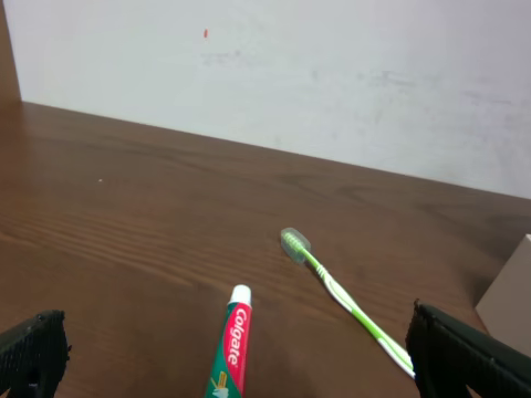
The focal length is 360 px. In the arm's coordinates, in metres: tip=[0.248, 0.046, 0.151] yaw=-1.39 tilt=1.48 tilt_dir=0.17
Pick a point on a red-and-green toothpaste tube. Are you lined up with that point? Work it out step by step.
Red-and-green toothpaste tube: pixel (226, 381)
Spot straight below the gripper: below the picture
Error right in the picture ≈ 0.018 m
Error up in the picture ≈ 0.075 m
Picture right, in the arm's axes = (cos(yaw), sin(yaw)) = (cos(-1.39), sin(-1.39)) = (0.180, -0.984)
Picture up, in the arm's axes = (-sin(yaw), cos(yaw)) = (0.984, 0.180)
Move = error right × picture right + error up × picture up = 0.018 × (0.180, -0.984) + 0.075 × (0.984, 0.180) = (0.077, -0.004) m
New position = tip + move = (0.248, 0.046) + (0.077, -0.004) = (0.325, 0.042) m
Distance to move = √(0.077² + (-0.004)²) = 0.077 m
Lined up (within 0.02 m)? 0.077 ≥ 0.02, so no
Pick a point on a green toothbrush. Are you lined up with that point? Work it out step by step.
Green toothbrush: pixel (295, 243)
Spot straight below the gripper: below the picture
Error right in the picture ≈ 0.086 m
Error up in the picture ≈ 0.226 m
Picture right, in the arm's axes = (cos(yaw), sin(yaw)) = (cos(-1.39), sin(-1.39)) = (0.180, -0.984)
Picture up, in the arm's axes = (-sin(yaw), cos(yaw)) = (0.984, 0.180)
Move = error right × picture right + error up × picture up = 0.086 × (0.180, -0.984) + 0.226 × (0.984, 0.180) = (0.238, -0.044) m
New position = tip + move = (0.248, 0.046) + (0.238, -0.044) = (0.486, 0.002) m
Distance to move = √(0.238² + (-0.044)²) = 0.242 m
Lined up (within 0.02 m)? 0.242 ≥ 0.02, so no
